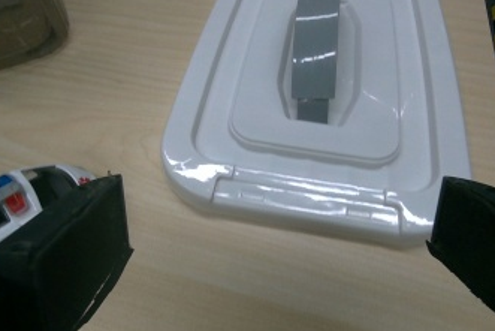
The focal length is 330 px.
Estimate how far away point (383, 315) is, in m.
0.14
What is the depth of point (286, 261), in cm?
15.8
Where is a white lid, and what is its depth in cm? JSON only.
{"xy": [346, 174], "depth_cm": 17.2}
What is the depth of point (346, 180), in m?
0.17
